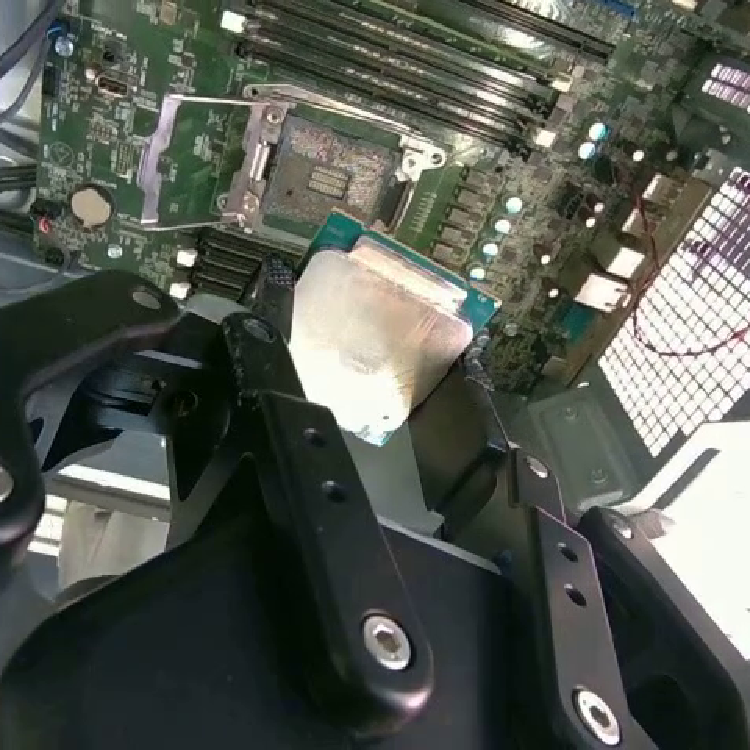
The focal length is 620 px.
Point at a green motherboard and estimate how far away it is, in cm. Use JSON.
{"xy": [491, 132], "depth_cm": 29.7}
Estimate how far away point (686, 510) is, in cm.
25.6
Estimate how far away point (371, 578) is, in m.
0.068
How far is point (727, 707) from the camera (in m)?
0.081
